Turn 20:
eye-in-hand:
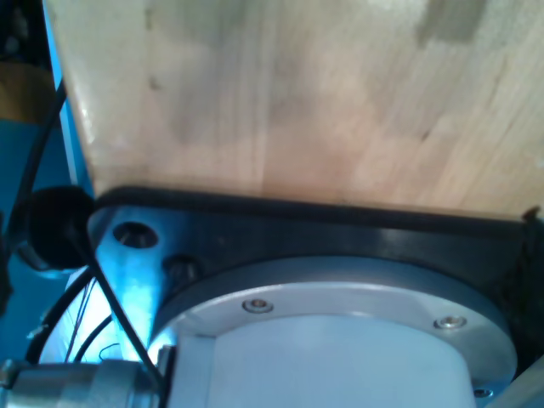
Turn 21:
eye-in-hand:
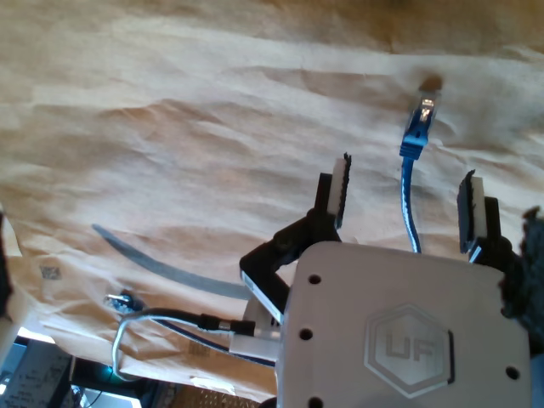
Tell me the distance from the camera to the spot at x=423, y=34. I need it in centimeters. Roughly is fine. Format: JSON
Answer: {"result_cm": 23}
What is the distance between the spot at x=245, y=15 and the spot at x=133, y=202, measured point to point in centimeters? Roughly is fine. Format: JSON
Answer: {"result_cm": 20}
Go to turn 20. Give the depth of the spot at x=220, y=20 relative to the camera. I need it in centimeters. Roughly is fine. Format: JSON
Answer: {"result_cm": 9}
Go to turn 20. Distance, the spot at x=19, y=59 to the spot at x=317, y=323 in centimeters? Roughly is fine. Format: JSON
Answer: {"result_cm": 120}
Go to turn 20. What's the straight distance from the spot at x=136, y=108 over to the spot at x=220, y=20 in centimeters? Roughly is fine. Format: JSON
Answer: {"result_cm": 3}
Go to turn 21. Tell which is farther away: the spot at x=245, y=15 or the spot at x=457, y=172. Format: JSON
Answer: {"result": "spot at x=457, y=172"}
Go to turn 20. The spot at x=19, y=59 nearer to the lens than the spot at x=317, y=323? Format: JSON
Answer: {"result": false}
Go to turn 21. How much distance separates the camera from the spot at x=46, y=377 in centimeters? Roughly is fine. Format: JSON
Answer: {"result_cm": 249}
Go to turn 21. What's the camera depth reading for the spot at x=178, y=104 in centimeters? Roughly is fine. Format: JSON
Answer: {"result_cm": 30}
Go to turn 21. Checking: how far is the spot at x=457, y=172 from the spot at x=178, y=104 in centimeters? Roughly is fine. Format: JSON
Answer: {"result_cm": 17}
